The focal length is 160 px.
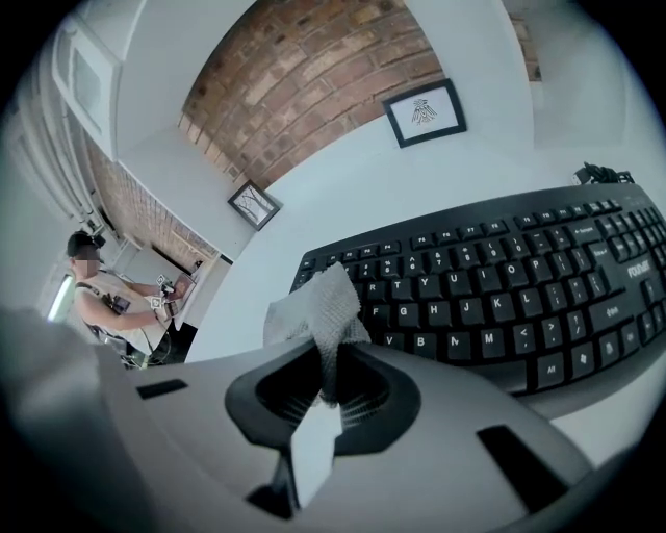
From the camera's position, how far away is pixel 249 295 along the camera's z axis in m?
0.27

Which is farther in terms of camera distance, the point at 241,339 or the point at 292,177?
the point at 292,177

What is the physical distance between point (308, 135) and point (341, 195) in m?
0.28

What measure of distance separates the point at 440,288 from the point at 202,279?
1.18 meters

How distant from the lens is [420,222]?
0.13m

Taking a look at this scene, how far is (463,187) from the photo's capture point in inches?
5.55

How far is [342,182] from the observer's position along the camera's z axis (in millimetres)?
344

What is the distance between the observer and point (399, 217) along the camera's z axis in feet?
0.57

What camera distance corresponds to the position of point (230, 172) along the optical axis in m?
0.54

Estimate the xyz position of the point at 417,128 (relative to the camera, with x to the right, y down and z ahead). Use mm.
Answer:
(184, -287, 251)

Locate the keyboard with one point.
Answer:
[489,280]

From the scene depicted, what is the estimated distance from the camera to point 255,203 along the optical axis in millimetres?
496

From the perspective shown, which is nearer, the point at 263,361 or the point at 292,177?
the point at 263,361

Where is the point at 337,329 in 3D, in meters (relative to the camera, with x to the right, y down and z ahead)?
(0.003, 0.041, 0.090)

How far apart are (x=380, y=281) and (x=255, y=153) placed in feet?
2.02

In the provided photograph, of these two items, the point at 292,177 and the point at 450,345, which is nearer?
the point at 450,345

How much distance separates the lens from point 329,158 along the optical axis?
1.255ft

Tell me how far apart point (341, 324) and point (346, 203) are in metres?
0.23
